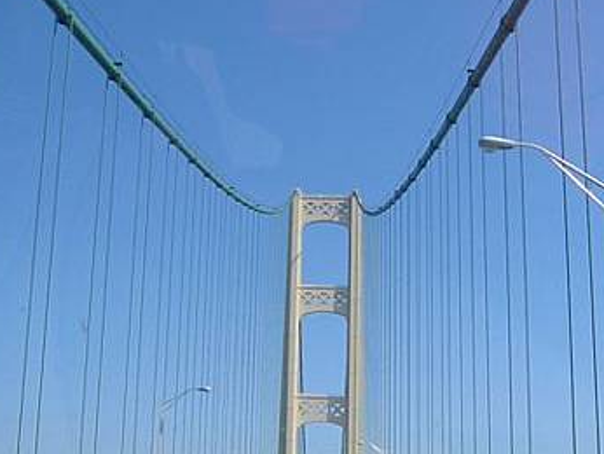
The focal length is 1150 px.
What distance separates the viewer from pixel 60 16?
125 feet

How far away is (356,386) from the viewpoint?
7745 centimetres

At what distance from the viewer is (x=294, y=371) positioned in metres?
77.0

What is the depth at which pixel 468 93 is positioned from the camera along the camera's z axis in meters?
47.6

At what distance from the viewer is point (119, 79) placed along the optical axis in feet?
150

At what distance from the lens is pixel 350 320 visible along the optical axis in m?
78.6

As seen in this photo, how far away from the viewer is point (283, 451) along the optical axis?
74.3 meters
